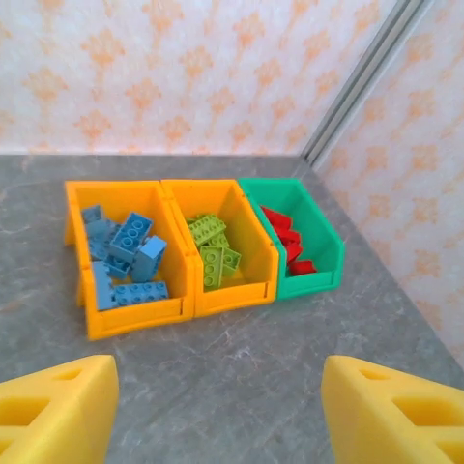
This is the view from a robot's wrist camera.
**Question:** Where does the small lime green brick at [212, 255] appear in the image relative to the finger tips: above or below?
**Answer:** Above.

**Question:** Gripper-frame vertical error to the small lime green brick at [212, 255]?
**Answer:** 179 millimeters down.

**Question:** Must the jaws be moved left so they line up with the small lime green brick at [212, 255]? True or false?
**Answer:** True.

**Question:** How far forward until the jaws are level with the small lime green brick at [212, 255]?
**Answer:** Approximately 379 millimeters.

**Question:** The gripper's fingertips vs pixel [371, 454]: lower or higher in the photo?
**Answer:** Higher.

